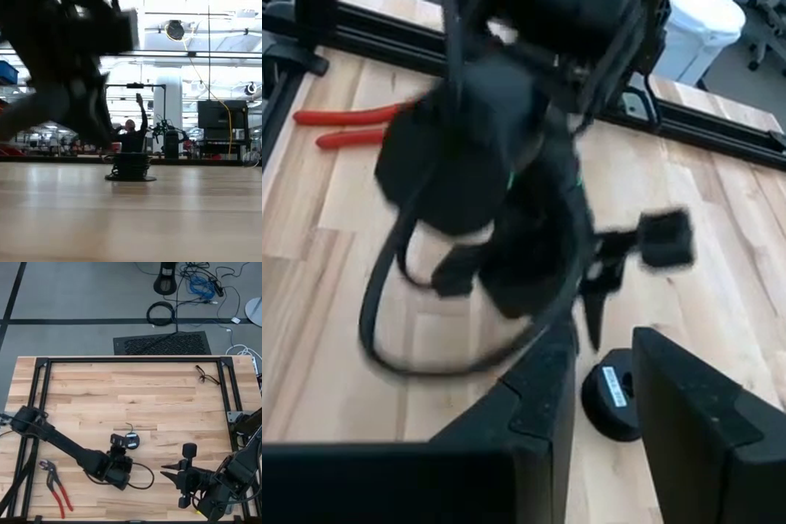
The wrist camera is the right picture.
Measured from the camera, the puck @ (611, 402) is 359 mm away.
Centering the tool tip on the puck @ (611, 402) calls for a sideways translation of 28 mm to the right.
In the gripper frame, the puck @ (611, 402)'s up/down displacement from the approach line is 169 mm down.
